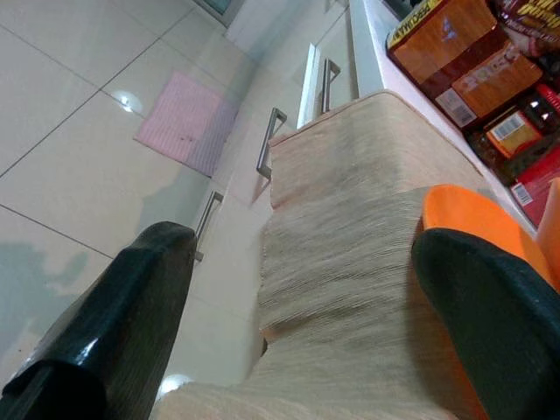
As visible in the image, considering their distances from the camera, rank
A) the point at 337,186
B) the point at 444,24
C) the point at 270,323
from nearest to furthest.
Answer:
1. the point at 270,323
2. the point at 337,186
3. the point at 444,24

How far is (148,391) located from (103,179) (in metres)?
1.072

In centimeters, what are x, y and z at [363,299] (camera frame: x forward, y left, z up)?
(21.2, -4.8, -5.3)

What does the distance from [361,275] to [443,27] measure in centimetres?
37.7

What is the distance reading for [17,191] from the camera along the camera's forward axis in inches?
34.00

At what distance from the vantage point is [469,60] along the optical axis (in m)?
0.456

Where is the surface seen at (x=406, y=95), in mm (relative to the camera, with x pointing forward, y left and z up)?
(418, -145, 135)

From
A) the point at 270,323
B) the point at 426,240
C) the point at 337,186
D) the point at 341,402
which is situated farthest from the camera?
the point at 337,186

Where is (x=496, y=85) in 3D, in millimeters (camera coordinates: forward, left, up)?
(471, -284, 167)

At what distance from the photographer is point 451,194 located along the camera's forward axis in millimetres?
257

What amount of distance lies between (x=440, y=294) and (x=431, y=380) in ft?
0.313

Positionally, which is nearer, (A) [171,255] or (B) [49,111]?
(A) [171,255]

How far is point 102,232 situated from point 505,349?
3.306 feet

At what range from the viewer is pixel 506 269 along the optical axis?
0.234ft

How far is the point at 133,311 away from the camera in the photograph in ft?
0.200

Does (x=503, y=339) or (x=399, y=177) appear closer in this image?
(x=503, y=339)

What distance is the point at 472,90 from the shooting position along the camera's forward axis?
0.482 metres

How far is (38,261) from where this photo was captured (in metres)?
0.809

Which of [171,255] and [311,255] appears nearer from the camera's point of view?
[171,255]

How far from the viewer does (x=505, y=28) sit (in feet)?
1.417

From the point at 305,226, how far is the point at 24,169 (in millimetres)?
915

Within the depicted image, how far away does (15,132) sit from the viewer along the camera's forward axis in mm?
931

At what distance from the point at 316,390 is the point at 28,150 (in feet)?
3.423
